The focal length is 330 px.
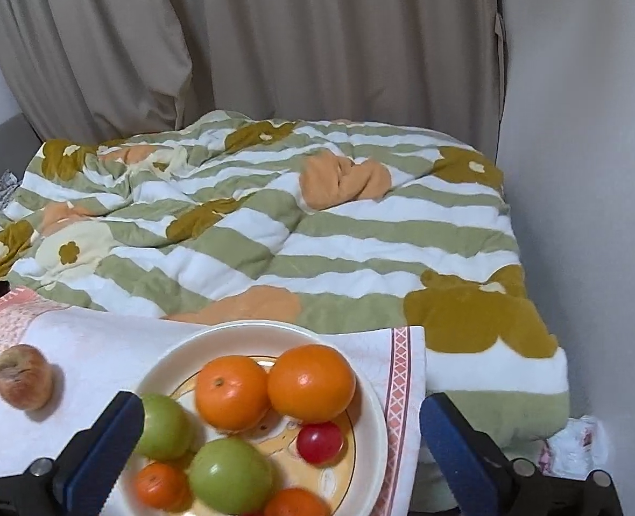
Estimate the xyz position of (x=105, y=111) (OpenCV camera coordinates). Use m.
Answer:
(-0.886, -0.684, 1.127)

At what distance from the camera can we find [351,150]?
93.1cm

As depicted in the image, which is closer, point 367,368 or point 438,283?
point 367,368

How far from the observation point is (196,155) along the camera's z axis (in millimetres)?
981

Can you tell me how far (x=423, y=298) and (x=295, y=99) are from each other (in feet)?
3.445

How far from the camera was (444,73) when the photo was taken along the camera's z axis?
3.393 ft

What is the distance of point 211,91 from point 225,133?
0.313 m

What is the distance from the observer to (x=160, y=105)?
117.9 centimetres

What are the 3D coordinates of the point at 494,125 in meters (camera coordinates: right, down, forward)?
(0.640, -0.490, 0.996)

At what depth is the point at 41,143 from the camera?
1.232 metres

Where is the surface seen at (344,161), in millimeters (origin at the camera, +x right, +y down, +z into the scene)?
(73, -251, 830)

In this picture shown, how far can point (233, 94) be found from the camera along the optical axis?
47.34 inches

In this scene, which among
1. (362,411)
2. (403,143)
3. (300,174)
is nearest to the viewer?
(362,411)

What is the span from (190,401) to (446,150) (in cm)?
92.5

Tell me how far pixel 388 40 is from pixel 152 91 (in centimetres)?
91.4

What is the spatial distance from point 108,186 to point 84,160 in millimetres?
182

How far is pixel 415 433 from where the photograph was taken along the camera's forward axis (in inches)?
8.41

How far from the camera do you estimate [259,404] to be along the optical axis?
0.669 feet

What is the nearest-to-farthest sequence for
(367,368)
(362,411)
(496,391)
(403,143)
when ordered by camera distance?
1. (362,411)
2. (367,368)
3. (496,391)
4. (403,143)

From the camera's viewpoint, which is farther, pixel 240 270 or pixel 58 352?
pixel 240 270

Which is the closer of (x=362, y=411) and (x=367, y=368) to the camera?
(x=362, y=411)

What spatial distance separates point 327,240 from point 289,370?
0.492 m

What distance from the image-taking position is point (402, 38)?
0.961 m
